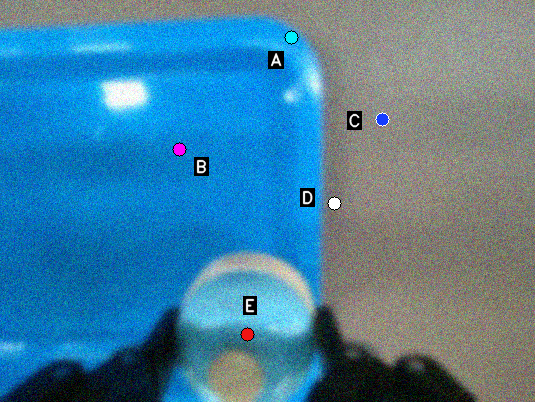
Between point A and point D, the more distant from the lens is point D.
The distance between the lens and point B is 0.218 m.
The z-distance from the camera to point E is 0.119 m.
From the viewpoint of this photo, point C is 0.208 m away.
